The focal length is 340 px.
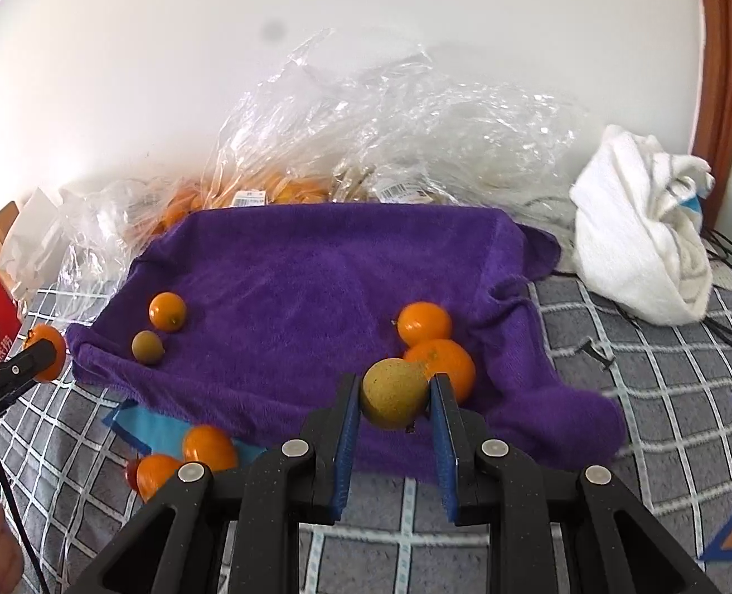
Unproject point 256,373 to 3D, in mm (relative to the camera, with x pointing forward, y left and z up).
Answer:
(218, 74, -51)

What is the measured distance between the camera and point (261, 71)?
36.2 centimetres

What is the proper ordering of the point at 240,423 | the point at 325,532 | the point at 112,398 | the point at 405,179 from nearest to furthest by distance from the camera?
the point at 325,532, the point at 240,423, the point at 112,398, the point at 405,179

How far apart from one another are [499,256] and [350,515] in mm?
195

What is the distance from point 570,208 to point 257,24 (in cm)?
43.7

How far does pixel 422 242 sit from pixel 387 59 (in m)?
0.237

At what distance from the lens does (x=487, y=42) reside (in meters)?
0.304

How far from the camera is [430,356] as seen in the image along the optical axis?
0.176 meters

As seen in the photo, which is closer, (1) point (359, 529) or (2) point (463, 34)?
(1) point (359, 529)

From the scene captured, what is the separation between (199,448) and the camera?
15.6 cm

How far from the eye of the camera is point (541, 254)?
26.1 centimetres

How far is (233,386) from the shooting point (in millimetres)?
212

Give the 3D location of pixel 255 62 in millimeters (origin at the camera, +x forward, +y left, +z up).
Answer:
(354, 150, 303)

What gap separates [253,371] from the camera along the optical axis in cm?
22.0

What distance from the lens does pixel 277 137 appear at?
37.8 cm

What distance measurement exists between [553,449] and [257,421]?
0.480ft

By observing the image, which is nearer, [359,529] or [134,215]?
[359,529]

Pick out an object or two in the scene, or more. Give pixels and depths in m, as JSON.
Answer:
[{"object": "small yellow-brown pear-shaped fruit", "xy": [392, 393], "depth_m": 0.106}, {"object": "purple fleece towel", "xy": [321, 262], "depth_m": 0.301}]
